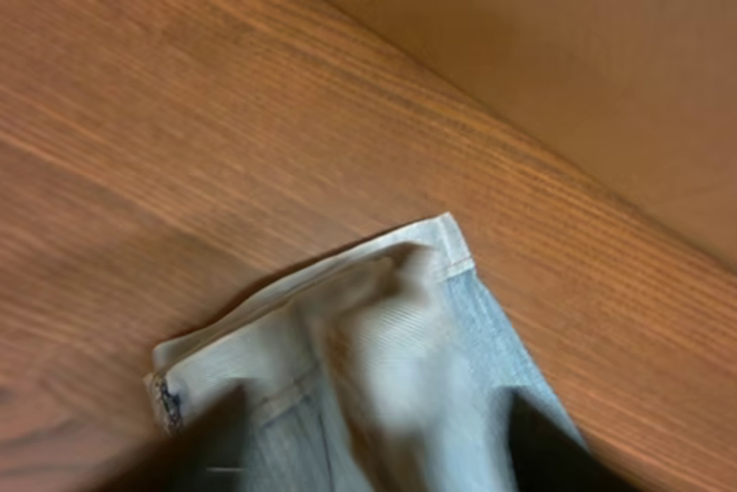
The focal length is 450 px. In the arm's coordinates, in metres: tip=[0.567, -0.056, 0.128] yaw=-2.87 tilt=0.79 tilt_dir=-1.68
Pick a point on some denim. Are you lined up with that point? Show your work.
Denim: pixel (254, 349)
Going straight down, the gripper lands at: (287, 385)
Offset right in the picture ≈ -0.017 m
Offset up in the picture ≈ 0.015 m
Picture right, in the arm's axes = (cos(yaw), sin(yaw)) = (cos(-2.87), sin(-2.87)) = (-0.963, -0.268)
Picture up, in the arm's axes = (-sin(yaw), cos(yaw)) = (0.268, -0.963)
Move = offset right × picture right + offset up × picture up = -0.017 × (-0.963, -0.268) + 0.015 × (0.268, -0.963) = (0.020, -0.010) m
New position = tip + move = (0.567, -0.056) + (0.020, -0.010) = (0.587, -0.066) m
Distance to move = √(0.020² + (-0.010)²) = 0.022 m
Lined up (within 0.02 m)? 0.022 ≥ 0.02, so no
